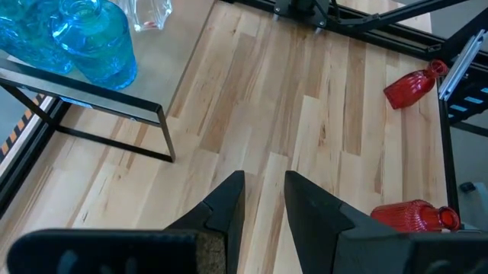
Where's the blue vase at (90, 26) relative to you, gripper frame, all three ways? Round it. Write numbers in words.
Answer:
Left by fifteen centimetres, up by eight centimetres, forward by fifteen centimetres
